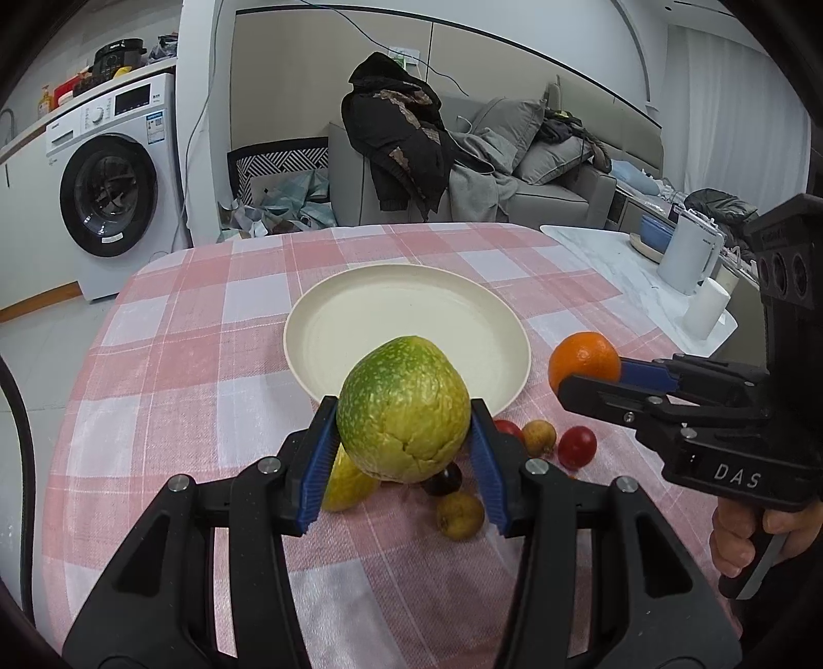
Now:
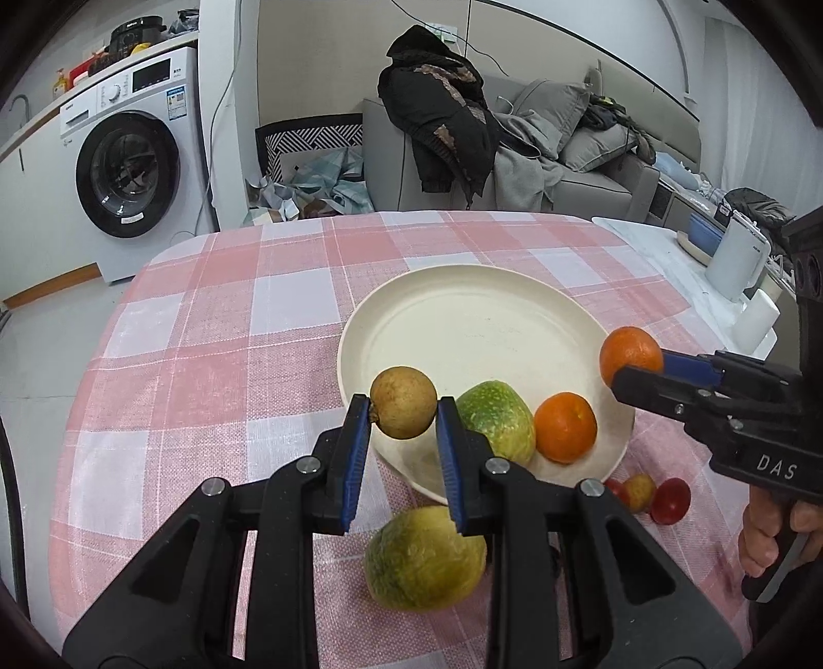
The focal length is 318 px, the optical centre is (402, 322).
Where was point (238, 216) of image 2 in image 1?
[211, 237]
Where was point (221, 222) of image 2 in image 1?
[196, 242]
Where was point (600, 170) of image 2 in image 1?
[557, 181]
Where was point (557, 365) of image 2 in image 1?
[467, 339]
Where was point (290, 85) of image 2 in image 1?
[260, 110]
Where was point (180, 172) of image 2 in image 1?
[158, 194]
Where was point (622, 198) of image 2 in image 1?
[578, 207]
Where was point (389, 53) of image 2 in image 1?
[350, 79]
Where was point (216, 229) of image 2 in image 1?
[192, 247]
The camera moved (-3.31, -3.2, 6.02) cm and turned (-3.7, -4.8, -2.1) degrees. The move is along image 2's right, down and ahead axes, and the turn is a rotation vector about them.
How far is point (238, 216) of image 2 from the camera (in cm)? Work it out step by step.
Same point in image 1: (211, 237)
Lens distortion: too large to triangulate
Depth: about 100.4 cm
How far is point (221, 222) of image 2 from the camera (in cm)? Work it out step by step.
Same point in image 1: (196, 242)
Lens distortion: too large to triangulate
Depth: about 99.1 cm
